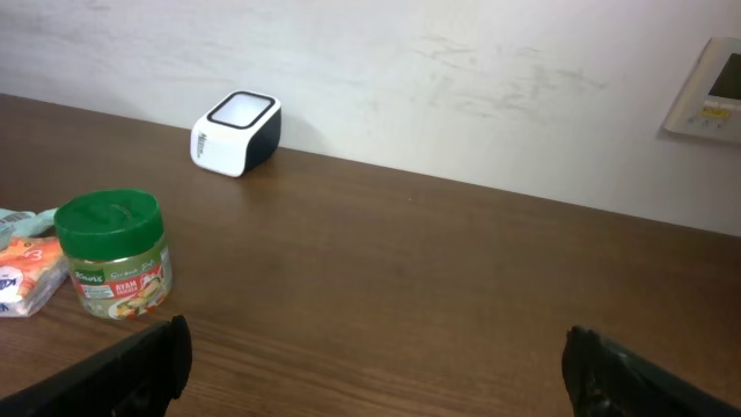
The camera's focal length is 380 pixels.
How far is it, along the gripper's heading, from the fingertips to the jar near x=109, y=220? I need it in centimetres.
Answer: 16.6
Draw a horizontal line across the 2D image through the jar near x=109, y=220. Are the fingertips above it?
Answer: no
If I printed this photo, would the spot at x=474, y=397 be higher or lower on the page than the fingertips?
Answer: lower
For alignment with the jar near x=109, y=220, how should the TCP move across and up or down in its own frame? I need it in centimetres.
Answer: 18.6 left, 4.8 down
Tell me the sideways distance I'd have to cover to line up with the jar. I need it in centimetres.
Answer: 18.6 left
